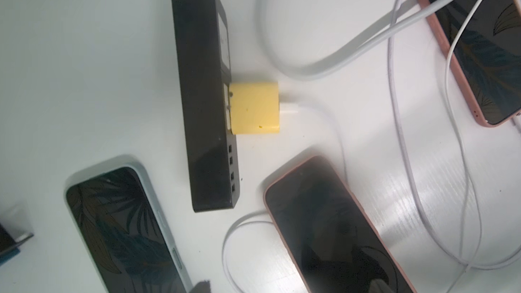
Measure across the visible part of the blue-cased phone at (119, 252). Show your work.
Real size ≈ 6.7 cm
Opposite edges: (95, 263), (161, 234)
Size in the image = √((161 - 95)² + (263 - 234)²) = 72 px
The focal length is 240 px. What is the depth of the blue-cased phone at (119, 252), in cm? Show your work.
Distance from the camera = focal length · real size / size in the image = 240 · 6.7 / 72 = 22.3 cm
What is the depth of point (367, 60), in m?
0.23
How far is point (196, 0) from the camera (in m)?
0.17
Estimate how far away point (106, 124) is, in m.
0.22
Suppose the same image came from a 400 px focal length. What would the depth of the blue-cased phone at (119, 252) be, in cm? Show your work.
Distance from the camera = focal length · real size / size in the image = 400 · 6.7 / 72 = 37.2 cm
